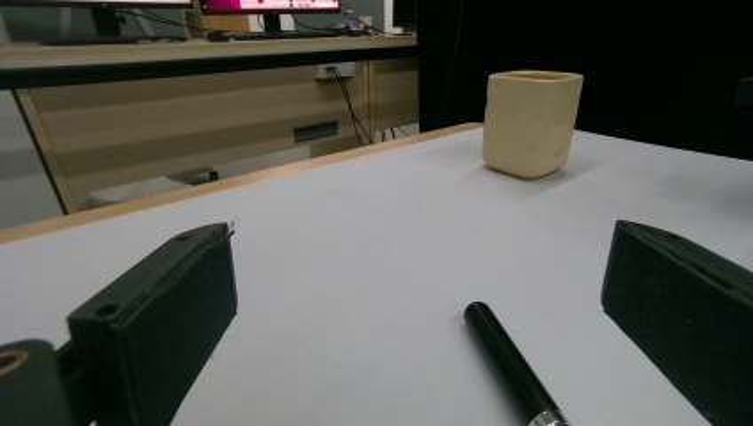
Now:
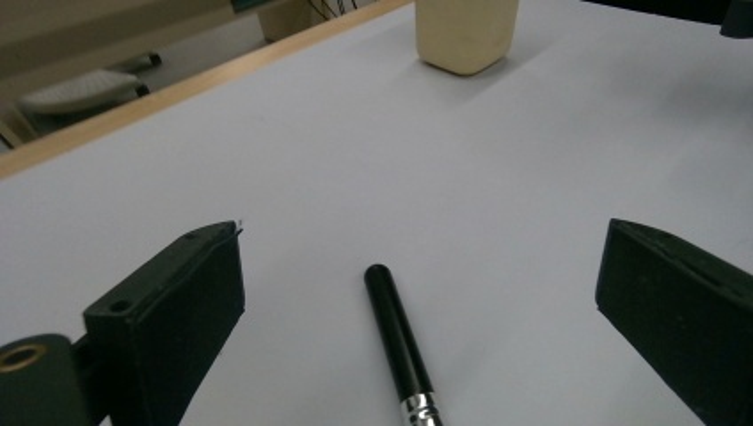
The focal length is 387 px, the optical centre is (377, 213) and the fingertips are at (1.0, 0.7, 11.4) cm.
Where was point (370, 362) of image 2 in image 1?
[478, 390]
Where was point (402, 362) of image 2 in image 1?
[520, 384]
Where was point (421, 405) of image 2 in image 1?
[552, 422]
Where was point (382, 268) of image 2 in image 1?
[482, 305]
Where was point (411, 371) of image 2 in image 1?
[534, 391]
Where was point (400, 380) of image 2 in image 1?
[521, 400]
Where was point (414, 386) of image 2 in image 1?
[541, 404]
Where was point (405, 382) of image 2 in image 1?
[529, 401]
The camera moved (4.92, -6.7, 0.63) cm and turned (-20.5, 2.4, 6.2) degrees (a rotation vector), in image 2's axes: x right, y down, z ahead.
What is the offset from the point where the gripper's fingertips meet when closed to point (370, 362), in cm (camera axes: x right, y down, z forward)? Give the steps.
In image 1: (478, 390)
Lens distortion: small
With the camera's turn undone = (478, 390) rotated by (20.5, -2.4, -6.2) degrees = (463, 230)
Parallax in y = 230 - 362 = -132 px
Pixels from centre = 230 - 213 = 17 px
Depth = (focal length · move down - pixels from centre · move ahead) / parallax = (387 · (-6.7) - 17 · 0.63) / (-132) = (-2592.9 - 10.71) / (-132) = -2603.61 / (-132) = 19.7 cm
Right of the camera = (x - centre x) · depth / focal length = (370 - 377) · 19.7 / 387 = -0.4 cm
Down from the camera = (y - centre y) · depth / focal length = (362 - 213) · 19.7 / 387 = 7.6 cm
Offset = (right, down, depth) - fingertips = (-0.4, 7.6, 19.7) - (1.0, 0.7, 11.4) = (-1.4, 6.9, 8.3) cm
If I closed now, would that point be between the fingertips? no
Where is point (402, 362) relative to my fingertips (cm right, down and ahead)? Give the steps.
In image 1: (520, 384)
Lens distortion: small
With the camera's turn undone = (520, 384) rotated by (20.5, -2.4, -6.2) degrees = (500, 221)
Parallax in y = 221 - 362 = -141 px
Pixels from centre = 221 - 213 = 8 px
Depth = (focal length · move down - pixels from centre · move ahead) / parallax = (387 · (-6.7) - 8 · 0.63) / (-141) = (-2592.9 - 5.04) / (-141) = -2597.94 / (-141) = 18.4 cm
Right of the camera = (x - centre x) · depth / focal length = (402 - 377) · 18.4 / 387 = 1.2 cm
Down from the camera = (y - centre y) · depth / focal length = (362 - 213) · 18.4 / 387 = 7.1 cm
Offset = (right, down, depth) - fingertips = (1.2, 7.1, 18.4) - (1.0, 0.7, 11.4) = (0.2, 6.4, 7.0) cm
If I closed now, would that point be between the fingertips? no
